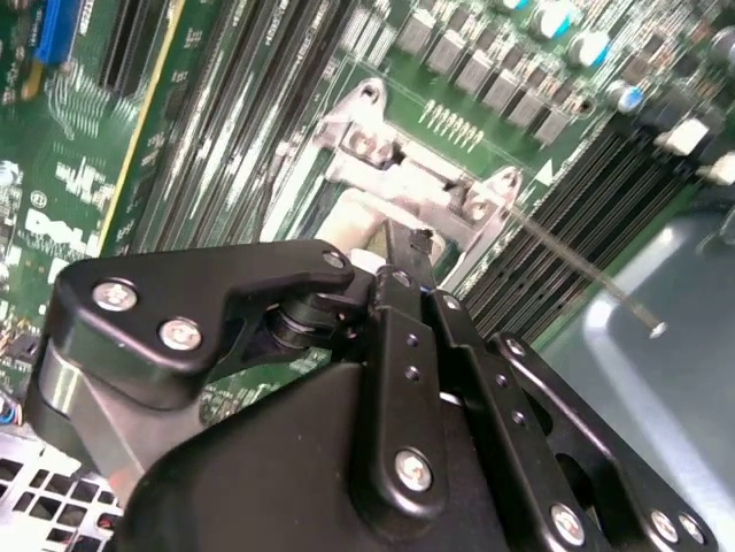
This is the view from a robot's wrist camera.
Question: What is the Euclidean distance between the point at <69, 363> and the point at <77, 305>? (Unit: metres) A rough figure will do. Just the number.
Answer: 0.01

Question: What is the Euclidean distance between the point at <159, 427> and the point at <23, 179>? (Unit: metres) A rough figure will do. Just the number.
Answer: 0.13

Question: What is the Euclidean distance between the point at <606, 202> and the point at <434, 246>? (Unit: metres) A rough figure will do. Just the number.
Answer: 0.06

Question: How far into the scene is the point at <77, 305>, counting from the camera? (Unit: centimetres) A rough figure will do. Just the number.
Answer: 6

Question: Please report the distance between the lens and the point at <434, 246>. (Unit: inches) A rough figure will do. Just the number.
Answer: 6

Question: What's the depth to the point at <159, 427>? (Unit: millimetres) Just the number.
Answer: 66

